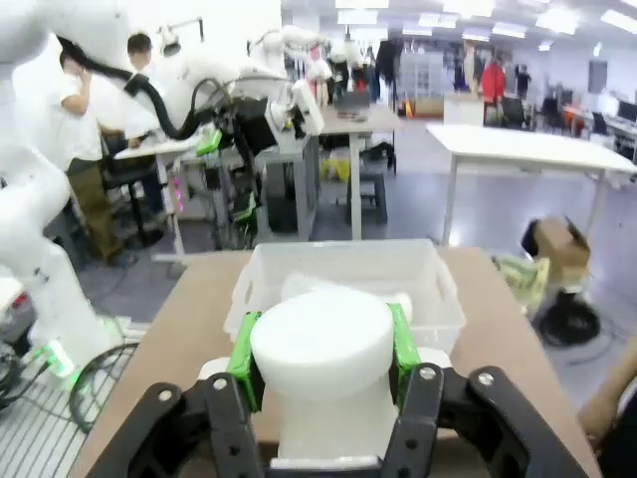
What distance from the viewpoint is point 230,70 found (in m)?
0.466

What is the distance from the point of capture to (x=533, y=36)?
4.420 metres

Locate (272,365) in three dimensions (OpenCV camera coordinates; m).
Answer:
(-0.015, 0.038, 0.112)

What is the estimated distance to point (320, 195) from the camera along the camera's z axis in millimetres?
3642

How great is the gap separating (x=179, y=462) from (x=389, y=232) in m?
2.746

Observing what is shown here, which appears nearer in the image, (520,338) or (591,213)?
(520,338)

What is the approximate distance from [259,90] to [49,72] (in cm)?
315.7

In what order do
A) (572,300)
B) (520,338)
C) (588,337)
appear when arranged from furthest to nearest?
(572,300), (588,337), (520,338)

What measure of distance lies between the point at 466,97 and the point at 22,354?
5594 mm

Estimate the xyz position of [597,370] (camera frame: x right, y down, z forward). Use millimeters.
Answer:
(1328, 586, 1286)

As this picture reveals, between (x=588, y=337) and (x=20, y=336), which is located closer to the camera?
(x=20, y=336)

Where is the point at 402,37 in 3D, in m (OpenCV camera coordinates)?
(1.310, -3.324, 4.927)

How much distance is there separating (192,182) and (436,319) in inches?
115.72

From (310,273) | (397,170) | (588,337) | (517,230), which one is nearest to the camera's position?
(310,273)

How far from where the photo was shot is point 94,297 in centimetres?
212.6

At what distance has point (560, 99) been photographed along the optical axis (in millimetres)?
4773

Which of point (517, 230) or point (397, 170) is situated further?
point (397, 170)

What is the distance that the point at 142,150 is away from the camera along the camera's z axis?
211.2 centimetres

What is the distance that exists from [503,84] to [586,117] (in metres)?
1.552

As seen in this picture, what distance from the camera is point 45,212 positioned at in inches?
20.21

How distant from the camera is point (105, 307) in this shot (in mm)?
2028

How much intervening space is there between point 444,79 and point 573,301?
4614 mm

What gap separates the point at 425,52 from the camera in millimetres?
4992
